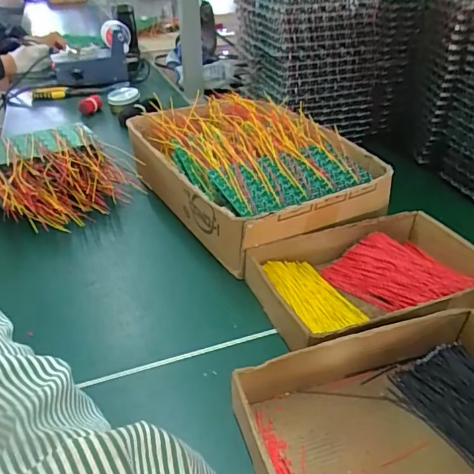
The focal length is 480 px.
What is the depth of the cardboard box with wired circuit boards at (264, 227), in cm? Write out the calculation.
Endpoints: (136, 167), (391, 187)
Actual span ≈ 35.2 cm
Span in the image = √((391 − 136)² + (187 − 167)²) = 256 px
Depth = focal length × actual span ÷ span in the image = 480 × 35.2 ÷ 256 = 66.0 cm
